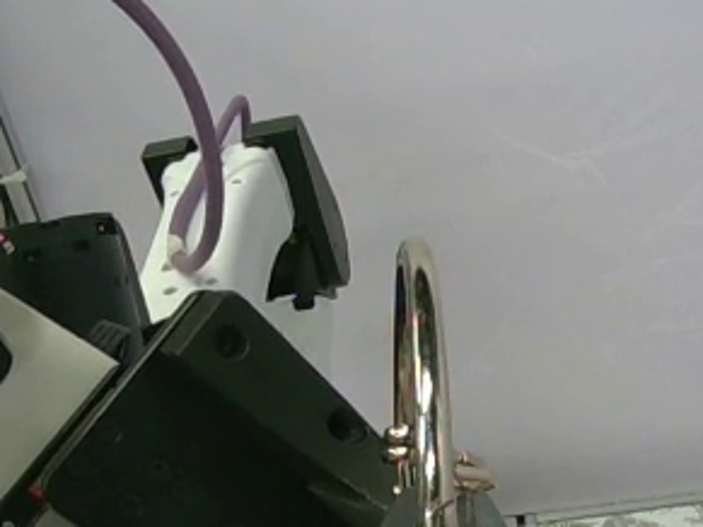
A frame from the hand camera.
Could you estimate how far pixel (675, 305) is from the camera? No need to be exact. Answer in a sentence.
Looking through the camera, pixel (675, 305) is about 32 in away.

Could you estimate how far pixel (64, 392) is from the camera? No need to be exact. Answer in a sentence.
Looking through the camera, pixel (64, 392) is about 9 in away.

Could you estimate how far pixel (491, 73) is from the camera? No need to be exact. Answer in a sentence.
Looking through the camera, pixel (491, 73) is about 30 in away.

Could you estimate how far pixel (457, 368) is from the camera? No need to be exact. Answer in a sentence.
Looking through the camera, pixel (457, 368) is about 34 in away.

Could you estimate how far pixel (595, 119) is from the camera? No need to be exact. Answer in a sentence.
Looking through the camera, pixel (595, 119) is about 30 in away.

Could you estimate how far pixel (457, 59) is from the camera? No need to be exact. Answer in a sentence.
Looking through the camera, pixel (457, 59) is about 30 in away.

